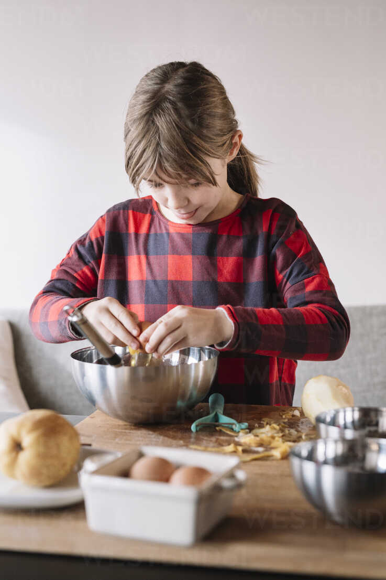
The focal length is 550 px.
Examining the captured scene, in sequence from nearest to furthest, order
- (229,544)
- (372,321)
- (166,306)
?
(229,544) < (166,306) < (372,321)

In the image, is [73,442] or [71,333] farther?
[71,333]

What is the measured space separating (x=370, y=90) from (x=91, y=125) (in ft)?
4.17

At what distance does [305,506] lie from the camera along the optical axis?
2.25 feet

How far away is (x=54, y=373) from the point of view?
241 cm

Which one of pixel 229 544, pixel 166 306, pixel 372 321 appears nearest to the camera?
pixel 229 544

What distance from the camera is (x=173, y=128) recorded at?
3.71 ft

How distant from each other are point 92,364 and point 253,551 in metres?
0.48

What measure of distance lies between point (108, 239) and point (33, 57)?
1608 mm

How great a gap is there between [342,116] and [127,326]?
181 centimetres

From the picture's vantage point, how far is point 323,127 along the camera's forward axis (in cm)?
246

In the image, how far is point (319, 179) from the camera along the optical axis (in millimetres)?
2486

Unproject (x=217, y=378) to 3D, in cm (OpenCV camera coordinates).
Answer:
(6, 22, 137)

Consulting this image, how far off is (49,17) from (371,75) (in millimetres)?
1506

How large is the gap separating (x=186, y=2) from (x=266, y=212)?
157 centimetres

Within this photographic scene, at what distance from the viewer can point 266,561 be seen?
0.56 metres

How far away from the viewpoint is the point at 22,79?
2.64 metres

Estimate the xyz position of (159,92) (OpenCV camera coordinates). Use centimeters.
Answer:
(-7, -42, 119)

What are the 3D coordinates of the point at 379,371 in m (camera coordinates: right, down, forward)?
(0.77, 0.33, 2.28)

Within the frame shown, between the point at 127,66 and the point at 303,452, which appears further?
the point at 127,66

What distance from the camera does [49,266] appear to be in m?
2.68

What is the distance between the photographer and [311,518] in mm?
655
